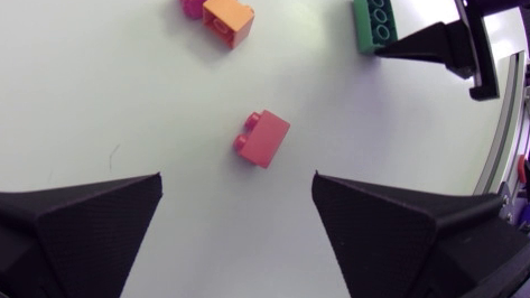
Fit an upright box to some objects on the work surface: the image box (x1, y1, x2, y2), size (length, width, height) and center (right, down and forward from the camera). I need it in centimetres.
1. red toy brick: [234, 110, 290, 168]; [3.1, 2.4, 3.1]; [-0.5, -0.7, 16.8] cm

